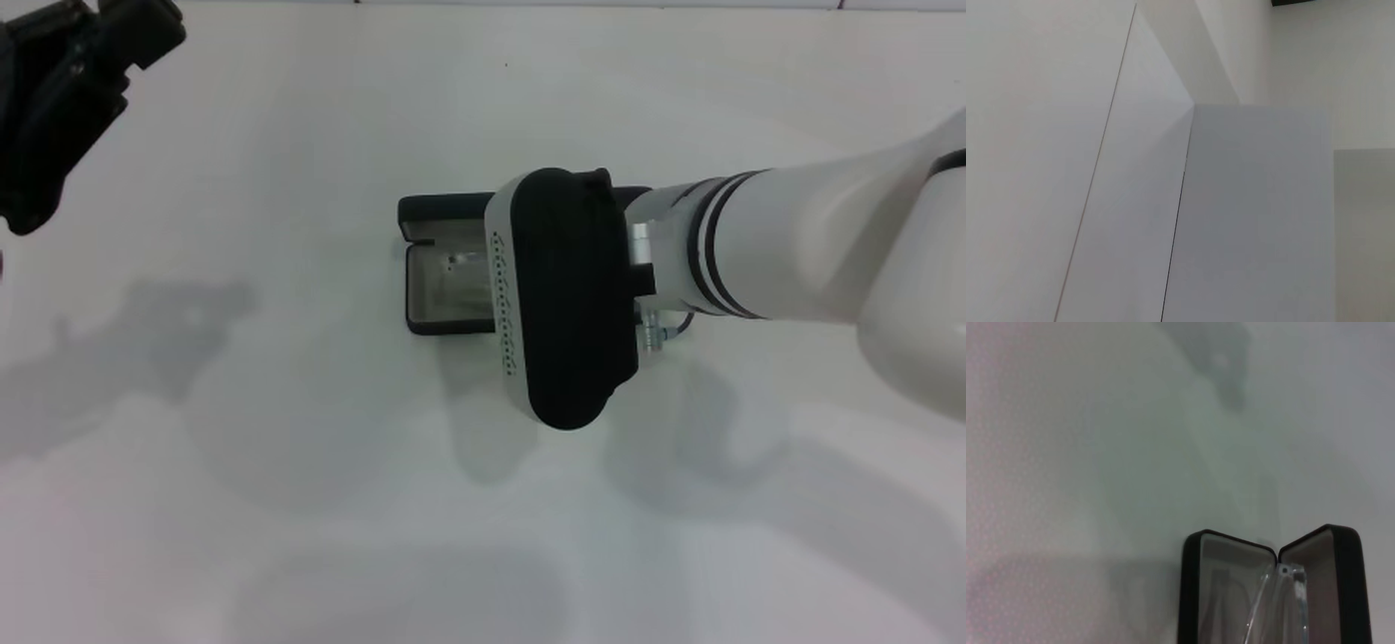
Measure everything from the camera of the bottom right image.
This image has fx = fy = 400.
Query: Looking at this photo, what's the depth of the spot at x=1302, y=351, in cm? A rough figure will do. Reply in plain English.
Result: The picture puts the spot at x=1302, y=351 at a depth of 35 cm.
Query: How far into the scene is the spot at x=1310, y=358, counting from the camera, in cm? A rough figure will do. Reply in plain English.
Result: The camera sees the spot at x=1310, y=358 at a depth of 35 cm.
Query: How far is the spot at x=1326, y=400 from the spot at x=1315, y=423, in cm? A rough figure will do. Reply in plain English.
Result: The distance from the spot at x=1326, y=400 to the spot at x=1315, y=423 is 4 cm.
